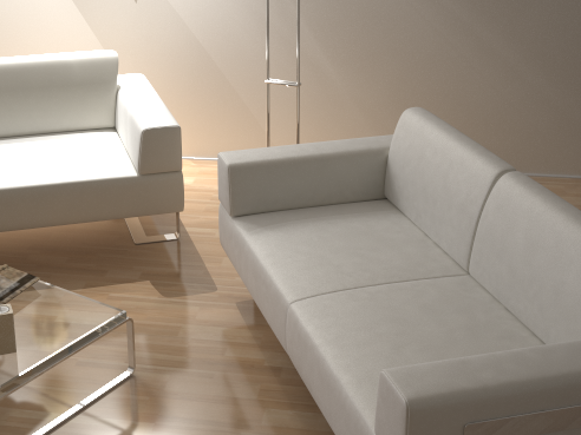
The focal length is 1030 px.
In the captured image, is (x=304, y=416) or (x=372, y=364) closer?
(x=372, y=364)

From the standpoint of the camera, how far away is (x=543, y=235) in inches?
119

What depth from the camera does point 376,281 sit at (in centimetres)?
335

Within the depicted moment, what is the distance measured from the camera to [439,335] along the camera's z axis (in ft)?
9.97

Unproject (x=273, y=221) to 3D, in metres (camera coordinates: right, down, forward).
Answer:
(-0.06, 0.01, 3.79)

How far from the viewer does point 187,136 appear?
18.0 ft

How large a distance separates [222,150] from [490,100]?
140 cm

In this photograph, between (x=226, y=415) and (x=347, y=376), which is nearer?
(x=347, y=376)

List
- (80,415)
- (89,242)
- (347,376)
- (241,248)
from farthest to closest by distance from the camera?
1. (89,242)
2. (241,248)
3. (80,415)
4. (347,376)

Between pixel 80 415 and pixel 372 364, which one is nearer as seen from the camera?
pixel 372 364

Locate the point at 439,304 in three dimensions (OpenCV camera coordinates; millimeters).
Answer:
(444, 257, 3207)

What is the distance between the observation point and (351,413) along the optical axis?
2.78 m

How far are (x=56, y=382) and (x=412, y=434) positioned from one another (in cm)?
151

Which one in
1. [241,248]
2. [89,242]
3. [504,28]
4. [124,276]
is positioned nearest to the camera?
[241,248]

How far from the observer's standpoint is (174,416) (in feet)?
11.0

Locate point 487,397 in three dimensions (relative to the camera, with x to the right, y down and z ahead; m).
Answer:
(0.44, 0.40, 2.46)

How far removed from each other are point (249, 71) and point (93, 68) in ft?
3.06

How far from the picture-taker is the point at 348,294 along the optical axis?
3268 millimetres

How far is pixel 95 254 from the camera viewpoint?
14.6ft

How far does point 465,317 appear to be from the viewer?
3137 millimetres

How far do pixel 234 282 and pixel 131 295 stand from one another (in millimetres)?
418

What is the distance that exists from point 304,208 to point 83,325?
1.00 m

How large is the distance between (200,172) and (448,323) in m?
2.49
